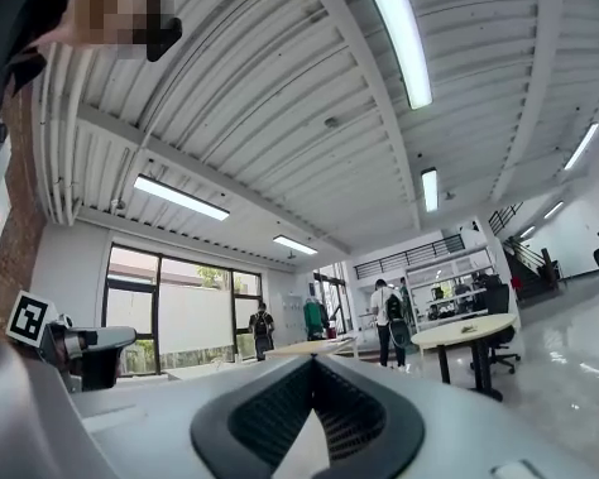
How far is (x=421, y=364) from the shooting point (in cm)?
239.9

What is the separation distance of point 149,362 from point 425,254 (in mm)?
6911

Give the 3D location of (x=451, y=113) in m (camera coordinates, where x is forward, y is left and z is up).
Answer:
(1.573, -1.644, 1.482)

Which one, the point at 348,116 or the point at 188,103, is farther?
the point at 348,116

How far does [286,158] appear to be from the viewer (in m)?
2.190

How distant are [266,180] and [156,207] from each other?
1.758 metres

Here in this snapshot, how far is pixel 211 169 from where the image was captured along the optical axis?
6.969ft

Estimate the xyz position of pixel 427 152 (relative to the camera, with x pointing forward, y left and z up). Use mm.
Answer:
(2152, -1679, 1220)

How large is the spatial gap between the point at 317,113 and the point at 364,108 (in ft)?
1.511

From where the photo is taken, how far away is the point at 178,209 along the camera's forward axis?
2.711 m

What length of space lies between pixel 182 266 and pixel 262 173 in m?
2.633

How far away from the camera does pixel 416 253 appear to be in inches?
197.75

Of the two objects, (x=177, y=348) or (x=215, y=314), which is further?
(x=215, y=314)

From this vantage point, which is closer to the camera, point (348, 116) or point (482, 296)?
point (348, 116)

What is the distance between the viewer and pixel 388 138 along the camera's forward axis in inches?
77.98

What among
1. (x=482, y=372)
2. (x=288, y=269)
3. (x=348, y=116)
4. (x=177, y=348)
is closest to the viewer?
(x=482, y=372)

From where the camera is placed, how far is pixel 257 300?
476.9 cm

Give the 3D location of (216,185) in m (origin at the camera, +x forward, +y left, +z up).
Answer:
(2.163, 0.972, 0.648)

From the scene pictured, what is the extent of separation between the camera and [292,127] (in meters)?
1.818

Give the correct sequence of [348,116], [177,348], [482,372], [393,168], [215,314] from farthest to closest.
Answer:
[215,314]
[177,348]
[393,168]
[348,116]
[482,372]

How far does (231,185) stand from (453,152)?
3.023 meters

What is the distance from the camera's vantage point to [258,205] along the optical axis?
2632 millimetres

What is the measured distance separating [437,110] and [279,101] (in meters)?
1.648
